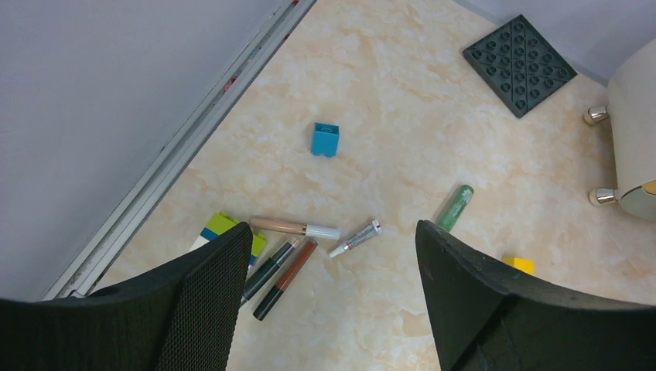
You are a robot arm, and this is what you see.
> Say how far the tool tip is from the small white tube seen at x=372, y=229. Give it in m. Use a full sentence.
Measured from the fingertips, the small white tube seen at x=372, y=229 is 0.257 m away.
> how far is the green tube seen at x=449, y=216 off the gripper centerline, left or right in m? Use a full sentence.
In the left-right direction, the green tube seen at x=449, y=216 is displaced from the claw by 0.143 m to the right.
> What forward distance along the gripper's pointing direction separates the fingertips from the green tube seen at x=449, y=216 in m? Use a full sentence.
Measured along the approach axis, the fingertips are short of the green tube seen at x=449, y=216 by 0.156 m.
